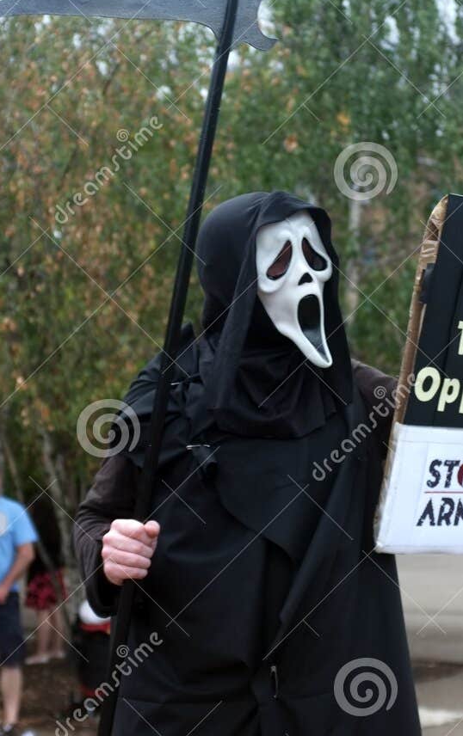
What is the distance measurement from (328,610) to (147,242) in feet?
29.6

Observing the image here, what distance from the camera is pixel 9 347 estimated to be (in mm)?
11632

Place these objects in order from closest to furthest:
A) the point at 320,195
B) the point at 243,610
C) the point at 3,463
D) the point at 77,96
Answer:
the point at 243,610 < the point at 77,96 < the point at 320,195 < the point at 3,463

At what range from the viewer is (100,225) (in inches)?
457

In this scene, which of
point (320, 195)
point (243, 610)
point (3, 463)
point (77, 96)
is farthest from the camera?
point (3, 463)

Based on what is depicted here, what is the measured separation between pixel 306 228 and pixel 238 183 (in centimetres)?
1027

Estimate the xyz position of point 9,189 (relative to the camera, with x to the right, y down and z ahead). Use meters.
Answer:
(-1.65, -1.33, 11.13)

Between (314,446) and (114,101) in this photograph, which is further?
(114,101)

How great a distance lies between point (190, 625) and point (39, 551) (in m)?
15.6

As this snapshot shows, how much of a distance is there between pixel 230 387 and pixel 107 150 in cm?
868

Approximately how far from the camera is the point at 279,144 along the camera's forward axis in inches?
548

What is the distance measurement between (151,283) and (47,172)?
4.25ft

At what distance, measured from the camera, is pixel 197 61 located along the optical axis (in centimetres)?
1258

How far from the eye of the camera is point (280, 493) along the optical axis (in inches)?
133

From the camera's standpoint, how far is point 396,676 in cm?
345

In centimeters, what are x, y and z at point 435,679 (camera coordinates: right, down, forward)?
(184, 280, 1353)

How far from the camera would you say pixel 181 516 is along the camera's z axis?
345cm

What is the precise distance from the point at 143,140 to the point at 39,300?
1.55 meters

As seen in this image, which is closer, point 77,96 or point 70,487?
point 77,96

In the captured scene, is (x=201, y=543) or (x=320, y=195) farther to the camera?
(x=320, y=195)

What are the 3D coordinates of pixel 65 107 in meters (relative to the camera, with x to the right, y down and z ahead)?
(-1.28, -2.01, 11.51)

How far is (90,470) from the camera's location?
15288 millimetres

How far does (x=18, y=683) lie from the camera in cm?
1096
